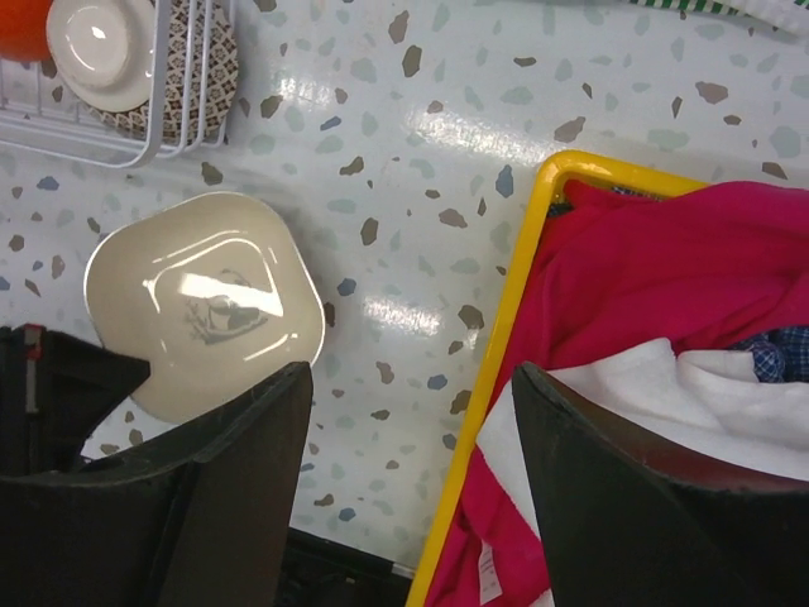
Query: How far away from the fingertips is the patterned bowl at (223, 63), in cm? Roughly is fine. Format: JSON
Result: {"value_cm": 27}
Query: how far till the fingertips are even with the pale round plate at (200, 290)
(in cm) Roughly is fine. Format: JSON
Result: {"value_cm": 17}
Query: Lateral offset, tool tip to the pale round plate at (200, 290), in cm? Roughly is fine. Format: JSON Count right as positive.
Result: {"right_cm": -16}
